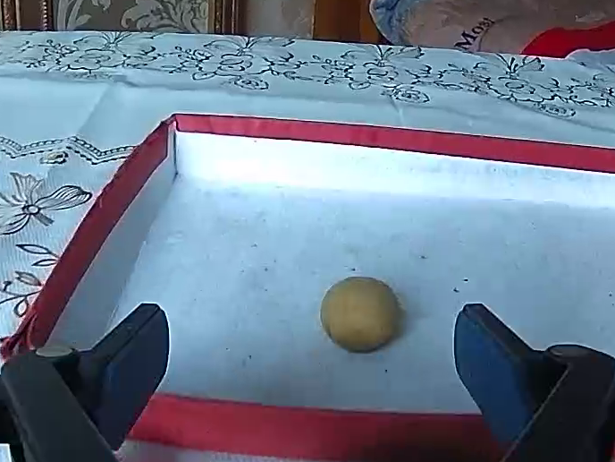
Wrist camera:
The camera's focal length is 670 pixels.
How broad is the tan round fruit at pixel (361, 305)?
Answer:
2.9 cm
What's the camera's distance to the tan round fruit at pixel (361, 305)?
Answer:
23.6 cm
